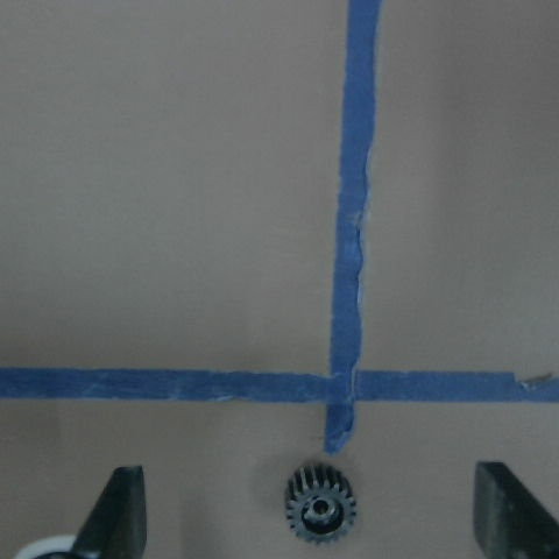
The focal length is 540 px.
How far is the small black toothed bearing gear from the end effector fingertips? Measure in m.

Around 0.021 m

